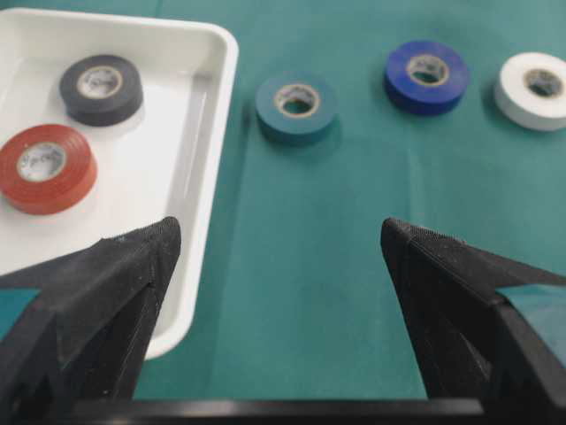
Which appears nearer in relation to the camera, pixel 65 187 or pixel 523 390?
pixel 523 390

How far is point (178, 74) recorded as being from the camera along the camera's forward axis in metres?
0.51

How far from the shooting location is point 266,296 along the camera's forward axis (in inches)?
16.14

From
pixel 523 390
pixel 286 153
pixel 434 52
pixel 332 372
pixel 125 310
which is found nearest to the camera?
pixel 523 390

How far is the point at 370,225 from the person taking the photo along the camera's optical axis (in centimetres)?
44.2

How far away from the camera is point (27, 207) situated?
42.4 centimetres

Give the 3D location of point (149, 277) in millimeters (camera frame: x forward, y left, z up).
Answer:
(137, 31, -17)

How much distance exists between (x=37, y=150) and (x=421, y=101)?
0.32 metres

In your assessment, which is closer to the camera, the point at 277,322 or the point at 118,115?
the point at 277,322

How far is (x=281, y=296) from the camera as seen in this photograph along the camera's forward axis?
41.0cm

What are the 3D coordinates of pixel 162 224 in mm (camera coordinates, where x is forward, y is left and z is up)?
(151, 30, -4)

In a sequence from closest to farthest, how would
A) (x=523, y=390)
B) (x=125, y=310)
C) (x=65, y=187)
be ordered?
(x=523, y=390) → (x=125, y=310) → (x=65, y=187)

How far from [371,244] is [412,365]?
0.10 m

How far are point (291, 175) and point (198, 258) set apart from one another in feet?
0.41

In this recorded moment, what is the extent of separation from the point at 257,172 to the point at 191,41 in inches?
5.23

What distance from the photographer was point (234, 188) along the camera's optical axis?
456 mm

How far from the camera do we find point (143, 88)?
0.51 meters

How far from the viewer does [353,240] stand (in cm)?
43.5

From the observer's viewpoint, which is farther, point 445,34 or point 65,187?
point 445,34

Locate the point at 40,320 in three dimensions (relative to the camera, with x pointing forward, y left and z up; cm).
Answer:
(9.1, 3.8, -1.8)

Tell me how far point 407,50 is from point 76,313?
47.4cm

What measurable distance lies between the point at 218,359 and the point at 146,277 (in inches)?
10.49

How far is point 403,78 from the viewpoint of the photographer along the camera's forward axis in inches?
19.54
